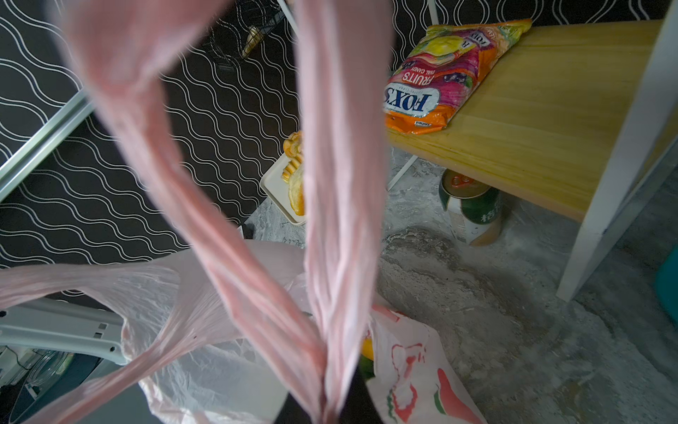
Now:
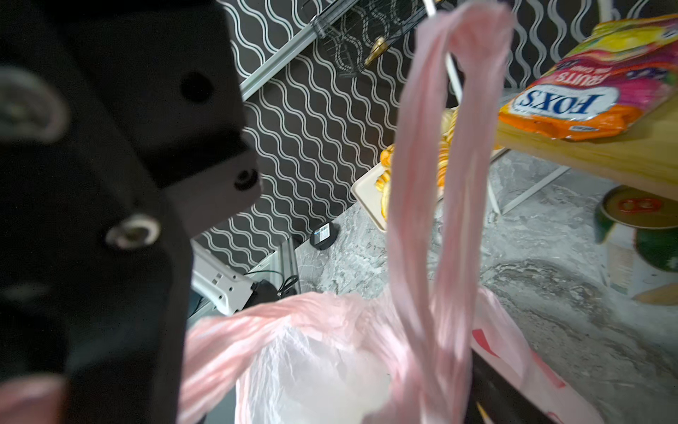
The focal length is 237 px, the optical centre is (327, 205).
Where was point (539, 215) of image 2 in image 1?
[412, 187]
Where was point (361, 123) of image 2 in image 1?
[256, 115]
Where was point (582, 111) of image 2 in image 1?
[420, 109]
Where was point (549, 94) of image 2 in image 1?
[399, 92]
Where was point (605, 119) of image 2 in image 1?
[433, 117]
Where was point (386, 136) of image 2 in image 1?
[285, 125]
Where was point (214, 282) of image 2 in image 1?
[97, 336]
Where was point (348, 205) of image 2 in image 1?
[260, 201]
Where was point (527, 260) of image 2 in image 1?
[407, 227]
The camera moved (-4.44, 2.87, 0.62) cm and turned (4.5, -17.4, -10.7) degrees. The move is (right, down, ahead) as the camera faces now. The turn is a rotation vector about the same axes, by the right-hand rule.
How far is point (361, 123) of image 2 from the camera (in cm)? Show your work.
In image 1: (256, 115)
Lens distortion: small
Corrected for the turn = (256, 115) rotated by (-4.5, 17.4, 10.7) degrees = (345, 134)
Disparity in x = 345 - 361 = -16 px
Pixels from centre = 345 - 327 = 18 px
Depth = (focal length × move right - pixels from centre × move ahead) / disparity = (237 × (-4.44) - 18 × 0.62) / (-16) = (-1052.28 - 11.16) / (-16) = -1063.44 / (-16) = 66.5 cm
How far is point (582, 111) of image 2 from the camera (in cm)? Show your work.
In image 1: (420, 109)
Lens distortion: small
Corrected for the turn = (420, 109) rotated by (-4.5, 17.4, 10.7) degrees = (532, 142)
Disparity in x = 532 - 582 = -50 px
Pixels from centre = 532 - 327 = 205 px
Depth = (focal length × move right - pixels from centre × move ahead) / disparity = (237 × (-4.44) - 205 × 0.62) / (-50) = (-1052.28 - 127.1) / (-50) = -1179.38 / (-50) = 23.6 cm
